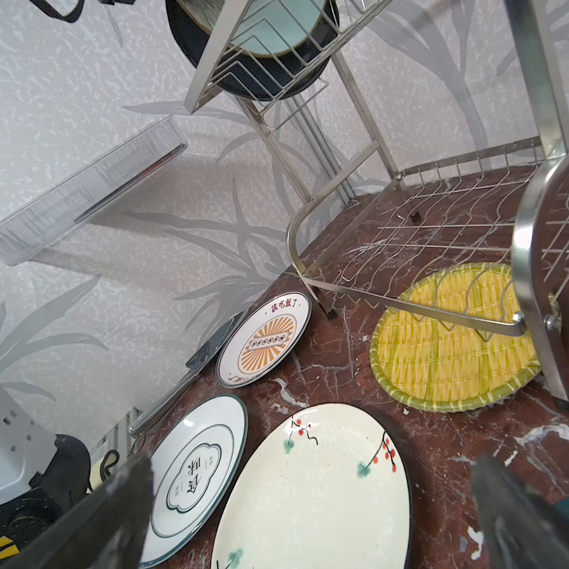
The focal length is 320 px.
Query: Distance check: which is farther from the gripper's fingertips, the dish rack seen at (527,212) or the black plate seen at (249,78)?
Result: black plate
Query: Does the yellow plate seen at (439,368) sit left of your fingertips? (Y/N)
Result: N.
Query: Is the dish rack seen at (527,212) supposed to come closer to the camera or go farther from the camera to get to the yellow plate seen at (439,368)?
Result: farther
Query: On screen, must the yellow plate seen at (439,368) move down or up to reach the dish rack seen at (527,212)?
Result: up
